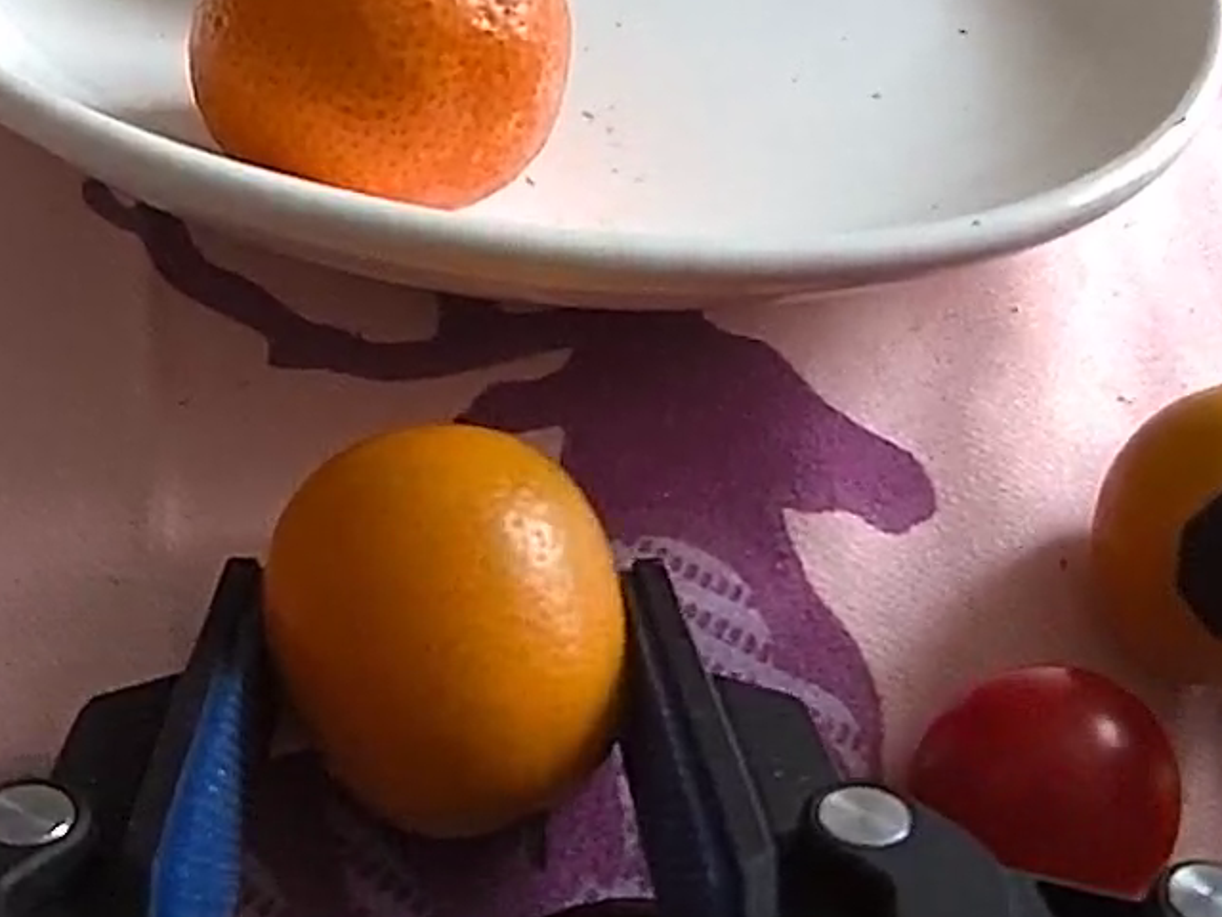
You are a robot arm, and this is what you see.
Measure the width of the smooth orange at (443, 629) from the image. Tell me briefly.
Close to 3.2 cm.
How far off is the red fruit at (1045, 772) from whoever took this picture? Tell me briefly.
The red fruit at (1045, 772) sits about 9.6 cm away.
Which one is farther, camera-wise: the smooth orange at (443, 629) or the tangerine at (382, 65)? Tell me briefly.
Probably the tangerine.
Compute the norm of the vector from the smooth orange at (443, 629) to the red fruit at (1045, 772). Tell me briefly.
Estimated: 6.1 cm.
